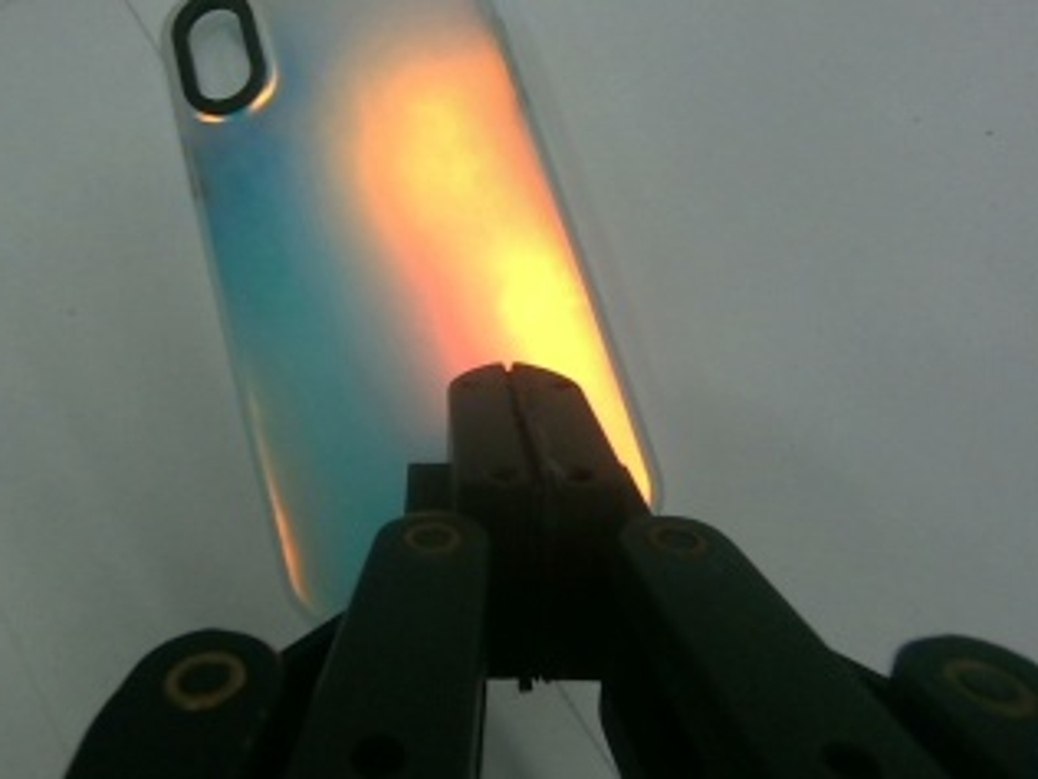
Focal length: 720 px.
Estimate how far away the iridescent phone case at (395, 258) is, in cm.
15.5
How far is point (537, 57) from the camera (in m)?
0.160
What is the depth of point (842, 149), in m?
0.149
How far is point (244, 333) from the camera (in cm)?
15.5
